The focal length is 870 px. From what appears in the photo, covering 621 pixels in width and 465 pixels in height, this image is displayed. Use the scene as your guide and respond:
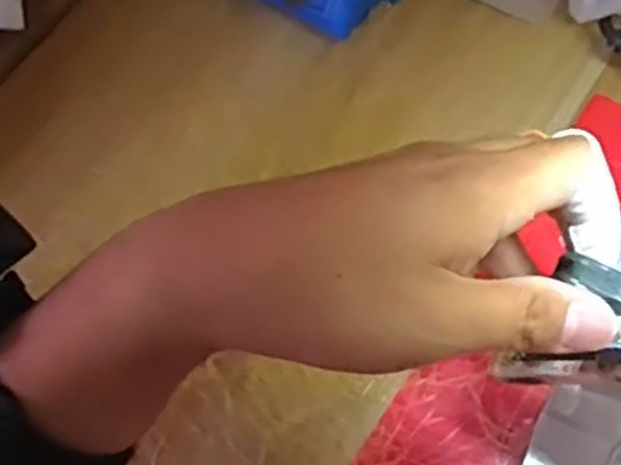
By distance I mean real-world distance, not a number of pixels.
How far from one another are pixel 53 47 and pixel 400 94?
207mm

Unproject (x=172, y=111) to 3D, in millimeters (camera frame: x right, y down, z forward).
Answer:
(-79, -69, 509)

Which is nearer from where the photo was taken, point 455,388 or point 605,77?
point 455,388

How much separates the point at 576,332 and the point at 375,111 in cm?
25.4

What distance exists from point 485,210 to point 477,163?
0.050 ft

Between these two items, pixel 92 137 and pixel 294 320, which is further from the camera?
pixel 92 137

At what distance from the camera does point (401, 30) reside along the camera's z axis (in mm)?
509

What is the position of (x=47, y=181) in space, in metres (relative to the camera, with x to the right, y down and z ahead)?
(-0.146, -0.028, 0.493)

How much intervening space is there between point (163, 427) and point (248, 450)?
4.2 cm

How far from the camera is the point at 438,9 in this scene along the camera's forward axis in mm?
511

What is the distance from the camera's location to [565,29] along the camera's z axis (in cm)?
50.2

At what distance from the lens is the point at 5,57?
514 millimetres

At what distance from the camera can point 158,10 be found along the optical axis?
20.88 inches

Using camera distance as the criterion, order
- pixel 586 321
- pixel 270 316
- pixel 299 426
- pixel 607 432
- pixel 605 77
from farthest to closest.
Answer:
pixel 605 77 → pixel 299 426 → pixel 607 432 → pixel 586 321 → pixel 270 316

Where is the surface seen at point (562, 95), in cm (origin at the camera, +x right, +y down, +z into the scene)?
(14.2, -7.6, 49.0)

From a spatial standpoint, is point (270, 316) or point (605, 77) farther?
point (605, 77)

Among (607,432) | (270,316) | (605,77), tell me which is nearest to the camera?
(270,316)

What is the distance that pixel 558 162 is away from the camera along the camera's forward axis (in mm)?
268

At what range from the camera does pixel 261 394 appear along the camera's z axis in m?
0.414

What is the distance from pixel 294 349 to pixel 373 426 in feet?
0.534

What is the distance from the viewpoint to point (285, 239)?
0.788 feet

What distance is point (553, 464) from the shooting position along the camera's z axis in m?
0.369

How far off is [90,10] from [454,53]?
0.720ft
